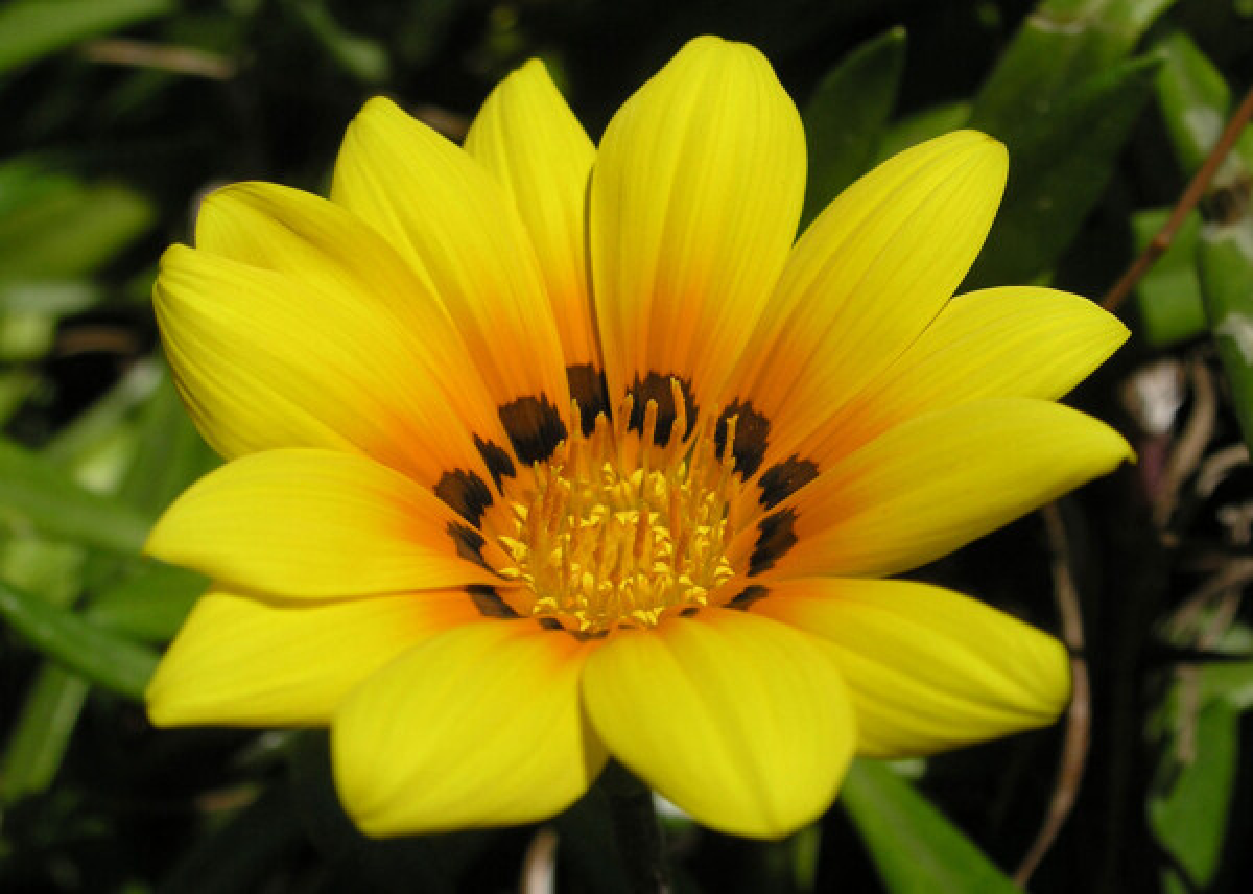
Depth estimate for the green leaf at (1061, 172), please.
21.8 cm

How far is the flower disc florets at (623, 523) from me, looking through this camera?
20.9 cm

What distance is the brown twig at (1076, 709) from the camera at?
22.4 cm

